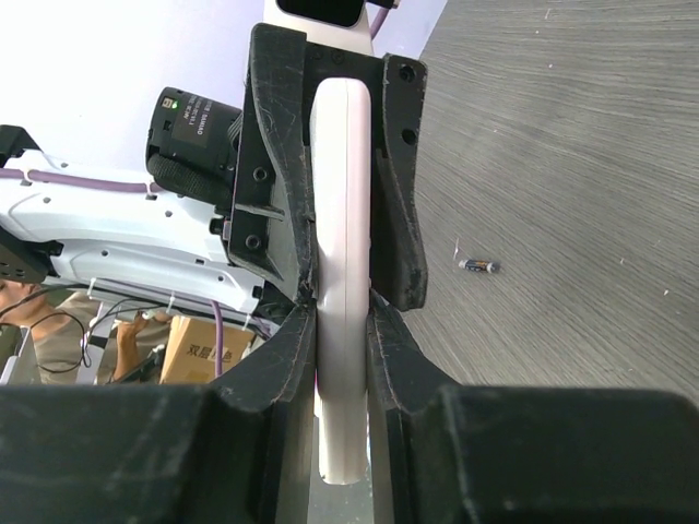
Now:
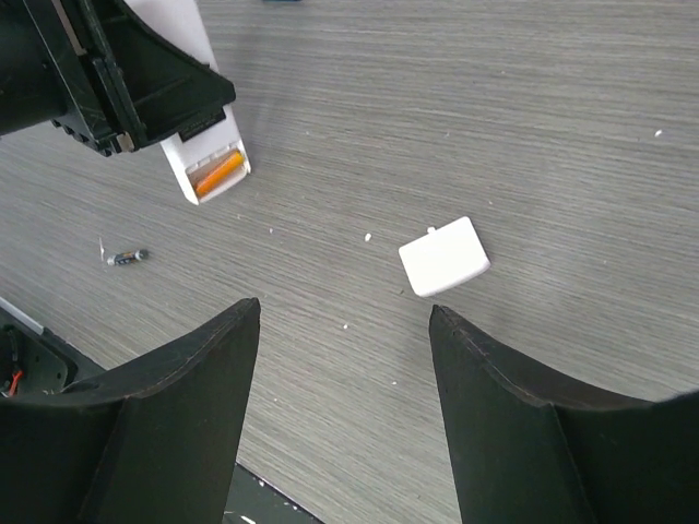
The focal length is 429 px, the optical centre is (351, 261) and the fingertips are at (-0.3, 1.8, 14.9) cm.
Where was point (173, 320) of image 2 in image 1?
[504, 345]
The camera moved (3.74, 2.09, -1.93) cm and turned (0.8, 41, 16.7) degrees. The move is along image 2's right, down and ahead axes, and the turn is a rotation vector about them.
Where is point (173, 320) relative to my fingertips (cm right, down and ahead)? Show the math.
Same point in image 1: (504, 345)
Lens distortion: small, but the parallax is too slight for a reliable depth
Depth by eye ≈ 35.9 cm
Right of the camera = (x - centre x) · depth / focal length = (173 - 351) · 35.9 / 429 = -14.9 cm
Down from the camera = (y - centre y) · depth / focal length = (320 - 261) · 35.9 / 429 = 4.9 cm
From the fingertips = (right, down, depth) - fingertips = (-14.9, 4.9, 35.9) - (-0.3, 1.8, 14.9) = (-14.6, 3.1, 21.0) cm
If I closed now, would that point be between the fingertips? no
